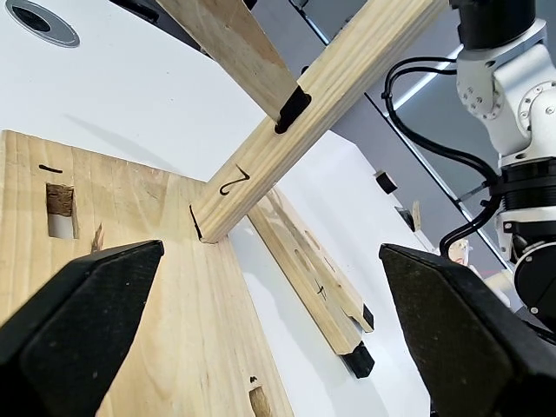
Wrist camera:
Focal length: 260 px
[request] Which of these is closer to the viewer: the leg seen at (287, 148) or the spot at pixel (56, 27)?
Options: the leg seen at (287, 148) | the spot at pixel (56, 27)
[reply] the leg seen at (287, 148)
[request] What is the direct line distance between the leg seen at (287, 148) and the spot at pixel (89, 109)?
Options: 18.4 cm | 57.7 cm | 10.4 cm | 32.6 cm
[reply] 18.4 cm
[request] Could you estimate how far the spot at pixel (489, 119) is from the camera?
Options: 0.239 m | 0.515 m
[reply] 0.239 m
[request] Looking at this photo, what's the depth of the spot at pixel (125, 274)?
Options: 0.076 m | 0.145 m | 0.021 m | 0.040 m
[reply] 0.076 m
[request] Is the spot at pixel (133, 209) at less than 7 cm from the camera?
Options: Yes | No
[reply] No
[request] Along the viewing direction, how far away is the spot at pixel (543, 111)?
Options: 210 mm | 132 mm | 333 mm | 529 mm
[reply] 210 mm
